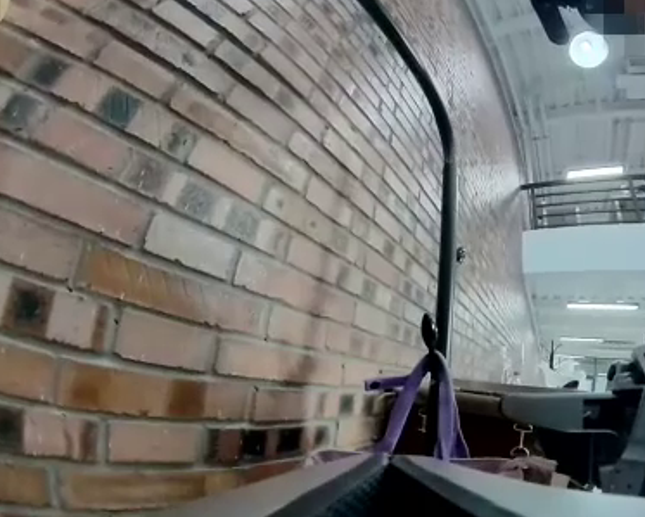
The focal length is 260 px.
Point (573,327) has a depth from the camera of three hundred fifty-four centimetres.
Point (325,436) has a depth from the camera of forty-two centimetres.
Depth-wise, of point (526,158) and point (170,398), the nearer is point (170,398).
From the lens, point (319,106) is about fifty-three centimetres away.
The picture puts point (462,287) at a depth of one hundred one centimetres.
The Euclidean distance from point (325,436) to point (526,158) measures six hundred twelve centimetres.
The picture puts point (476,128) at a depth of one hundred fifty-three centimetres.
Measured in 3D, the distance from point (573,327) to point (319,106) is five hundred ninety-six centimetres.
